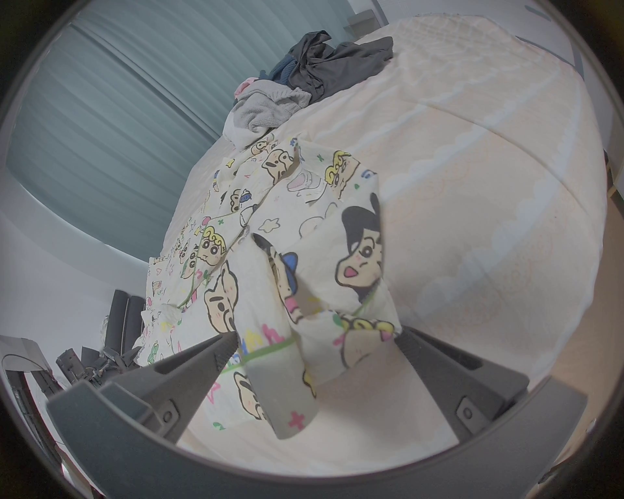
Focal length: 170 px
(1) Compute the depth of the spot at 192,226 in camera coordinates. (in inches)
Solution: Depth: 13 inches.
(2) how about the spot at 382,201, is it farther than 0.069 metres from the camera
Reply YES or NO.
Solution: YES
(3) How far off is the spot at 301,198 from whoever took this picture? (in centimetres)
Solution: 16 centimetres.
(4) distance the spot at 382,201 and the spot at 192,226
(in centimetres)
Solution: Around 40 centimetres, point to point.
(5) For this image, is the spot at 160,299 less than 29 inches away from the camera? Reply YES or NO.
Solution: YES
